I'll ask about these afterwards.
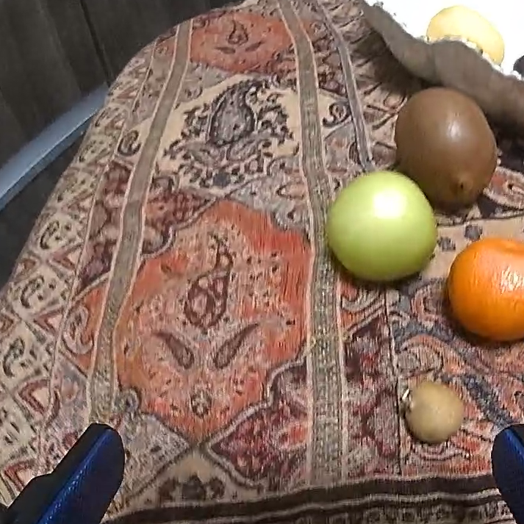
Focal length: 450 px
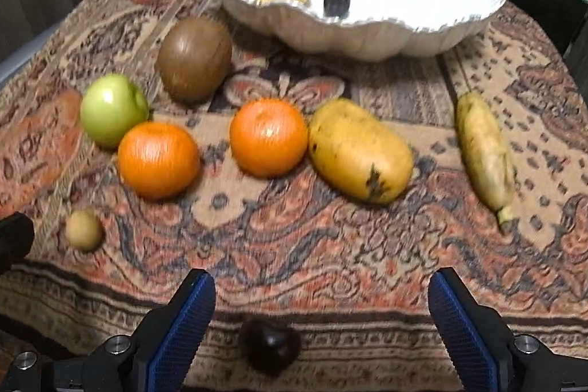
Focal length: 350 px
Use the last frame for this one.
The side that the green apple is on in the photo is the left.
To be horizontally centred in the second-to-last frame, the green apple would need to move left.
